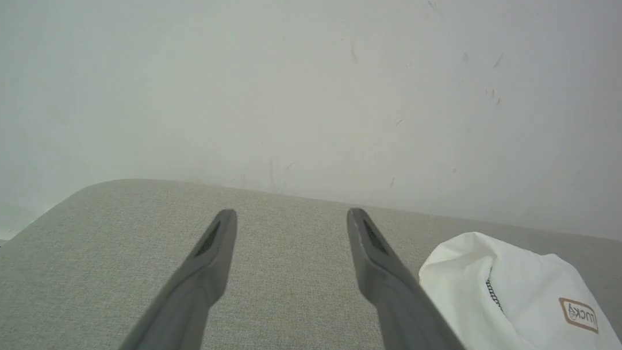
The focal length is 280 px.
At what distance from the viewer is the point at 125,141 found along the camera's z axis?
566mm

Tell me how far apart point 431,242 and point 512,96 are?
367 millimetres

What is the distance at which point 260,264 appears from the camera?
297 millimetres

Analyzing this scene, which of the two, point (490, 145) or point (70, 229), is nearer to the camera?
point (70, 229)

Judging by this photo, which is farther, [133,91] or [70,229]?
[133,91]

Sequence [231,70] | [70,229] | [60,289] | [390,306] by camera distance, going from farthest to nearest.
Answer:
1. [231,70]
2. [70,229]
3. [60,289]
4. [390,306]

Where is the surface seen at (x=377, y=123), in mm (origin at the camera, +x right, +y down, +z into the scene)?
(130, -100, 567)

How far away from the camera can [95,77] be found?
1.668ft

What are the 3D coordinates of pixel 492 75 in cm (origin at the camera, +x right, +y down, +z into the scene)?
(33.7, -18.5, 53.1)

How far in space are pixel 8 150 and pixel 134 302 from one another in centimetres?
61.8

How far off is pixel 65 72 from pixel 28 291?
44.9 centimetres

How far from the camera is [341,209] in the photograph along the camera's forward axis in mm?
452

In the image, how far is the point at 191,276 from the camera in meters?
0.074

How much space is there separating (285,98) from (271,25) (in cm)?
12.7

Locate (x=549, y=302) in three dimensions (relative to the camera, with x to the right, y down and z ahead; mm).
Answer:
(197, 106, 232)

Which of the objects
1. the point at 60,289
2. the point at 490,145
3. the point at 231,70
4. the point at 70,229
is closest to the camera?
the point at 60,289

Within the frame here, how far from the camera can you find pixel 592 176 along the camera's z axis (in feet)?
2.094

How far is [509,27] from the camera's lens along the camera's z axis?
49.5 centimetres

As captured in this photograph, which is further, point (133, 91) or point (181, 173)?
point (181, 173)

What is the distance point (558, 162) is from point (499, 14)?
35.8 centimetres

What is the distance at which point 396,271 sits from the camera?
3.01 inches

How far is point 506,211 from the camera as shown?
672 millimetres

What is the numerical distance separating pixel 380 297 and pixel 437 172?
60.2cm
